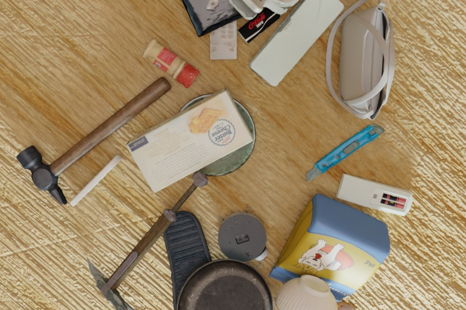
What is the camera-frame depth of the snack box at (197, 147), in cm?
104.7
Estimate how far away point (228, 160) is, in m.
1.08
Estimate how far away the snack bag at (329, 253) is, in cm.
110.7
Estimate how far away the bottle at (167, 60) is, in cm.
107.4
